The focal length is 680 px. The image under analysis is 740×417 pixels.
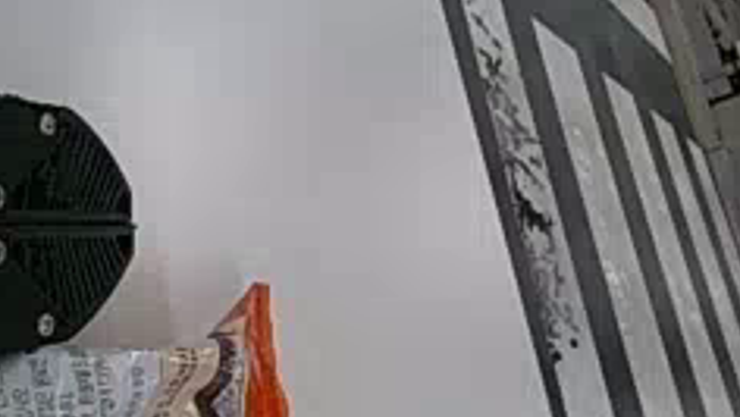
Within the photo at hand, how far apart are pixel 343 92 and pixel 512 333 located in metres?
0.199

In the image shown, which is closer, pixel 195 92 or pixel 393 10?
pixel 195 92

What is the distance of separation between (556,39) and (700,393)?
1.964 metres

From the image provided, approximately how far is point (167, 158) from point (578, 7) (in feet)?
13.927

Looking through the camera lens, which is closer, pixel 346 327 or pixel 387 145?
pixel 346 327

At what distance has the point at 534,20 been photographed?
3.383 metres

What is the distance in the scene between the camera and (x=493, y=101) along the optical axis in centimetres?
262.8

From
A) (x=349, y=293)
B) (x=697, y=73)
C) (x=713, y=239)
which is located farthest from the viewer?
(x=697, y=73)

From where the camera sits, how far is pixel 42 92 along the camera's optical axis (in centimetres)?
25.1

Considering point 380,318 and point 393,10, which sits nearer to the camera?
point 380,318

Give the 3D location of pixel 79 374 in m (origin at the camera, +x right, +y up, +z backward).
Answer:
(-0.094, -0.054, -0.215)

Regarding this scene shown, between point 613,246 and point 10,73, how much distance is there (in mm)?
3203

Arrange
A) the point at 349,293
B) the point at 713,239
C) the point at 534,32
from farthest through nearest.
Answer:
the point at 713,239 > the point at 534,32 > the point at 349,293

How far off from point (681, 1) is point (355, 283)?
779.4 centimetres

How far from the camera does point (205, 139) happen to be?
1.006 ft

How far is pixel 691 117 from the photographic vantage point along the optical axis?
19.641 ft

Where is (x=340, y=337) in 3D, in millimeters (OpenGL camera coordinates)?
(-15, -63, -331)

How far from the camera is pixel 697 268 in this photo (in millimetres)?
4381

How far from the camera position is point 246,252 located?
0.303 m

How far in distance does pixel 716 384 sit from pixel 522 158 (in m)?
2.138

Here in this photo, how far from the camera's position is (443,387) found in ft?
1.259

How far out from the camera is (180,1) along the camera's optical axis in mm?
323

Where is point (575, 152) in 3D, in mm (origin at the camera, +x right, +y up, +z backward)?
(941, 259, -3181)
